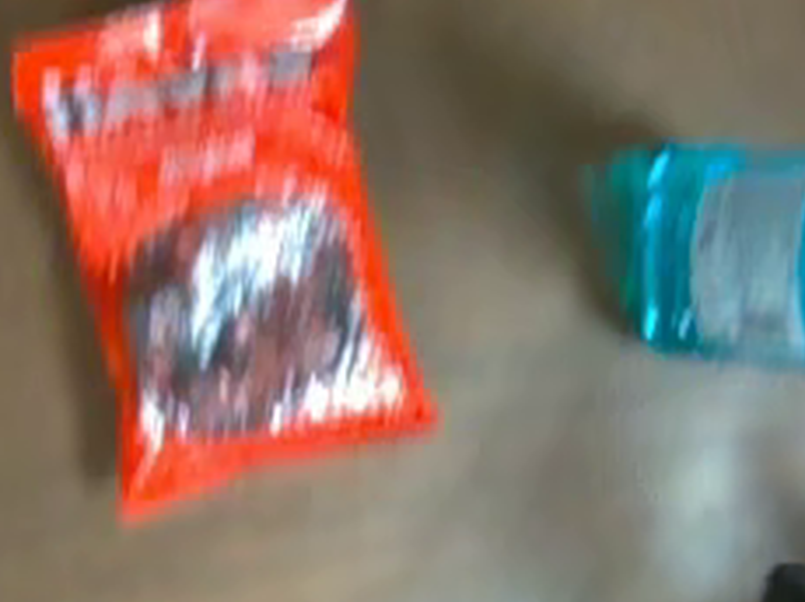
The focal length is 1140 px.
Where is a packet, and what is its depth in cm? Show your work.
Position in the image: (180, 99)
Edge pixels: (171, 0), (291, 457)
Size in the image = sqrt((291 - 171)**2 + (457 - 0)**2) = 472 px
Real size ~ 15.4 cm
Depth = focal length * real size / size in the image = 1140 * 15.4 / 472 = 37.2 cm
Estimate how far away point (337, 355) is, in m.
0.375
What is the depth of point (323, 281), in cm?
37.0
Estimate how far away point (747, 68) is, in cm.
44.3
